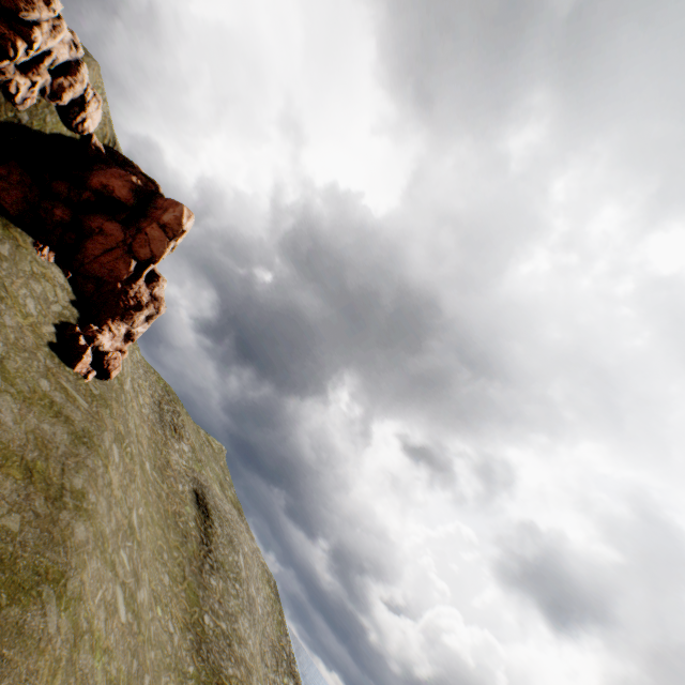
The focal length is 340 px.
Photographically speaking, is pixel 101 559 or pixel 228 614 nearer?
pixel 101 559

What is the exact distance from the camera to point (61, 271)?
1866 cm

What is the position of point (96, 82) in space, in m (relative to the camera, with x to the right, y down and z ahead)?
(-15.55, -16.44, 21.69)

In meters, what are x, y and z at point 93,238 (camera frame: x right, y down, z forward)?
(-14.30, -6.00, 19.69)

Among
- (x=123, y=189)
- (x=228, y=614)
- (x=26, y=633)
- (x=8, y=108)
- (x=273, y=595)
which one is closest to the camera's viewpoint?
(x=26, y=633)

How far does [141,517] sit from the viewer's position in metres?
20.2

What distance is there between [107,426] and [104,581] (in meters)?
6.93

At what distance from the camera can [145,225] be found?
69.8 ft

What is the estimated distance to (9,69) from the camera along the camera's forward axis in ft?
50.7

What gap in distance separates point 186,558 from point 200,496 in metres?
9.76

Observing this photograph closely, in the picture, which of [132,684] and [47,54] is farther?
[47,54]

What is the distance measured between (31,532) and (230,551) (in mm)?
28108

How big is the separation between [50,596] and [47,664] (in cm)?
159

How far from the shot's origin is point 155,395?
41219 mm

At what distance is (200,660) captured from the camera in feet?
70.8

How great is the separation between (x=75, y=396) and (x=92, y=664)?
1016 centimetres

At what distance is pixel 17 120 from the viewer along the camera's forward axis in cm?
1686

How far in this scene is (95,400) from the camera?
17219mm

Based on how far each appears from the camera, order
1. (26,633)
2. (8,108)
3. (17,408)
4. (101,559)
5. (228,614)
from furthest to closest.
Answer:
(228,614) > (8,108) > (101,559) > (17,408) > (26,633)

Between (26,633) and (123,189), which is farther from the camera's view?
(123,189)

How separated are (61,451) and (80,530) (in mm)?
3143

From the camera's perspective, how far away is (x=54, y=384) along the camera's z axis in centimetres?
1484

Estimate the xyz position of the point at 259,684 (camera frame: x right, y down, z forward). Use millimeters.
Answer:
(-6407, 26412, 26453)
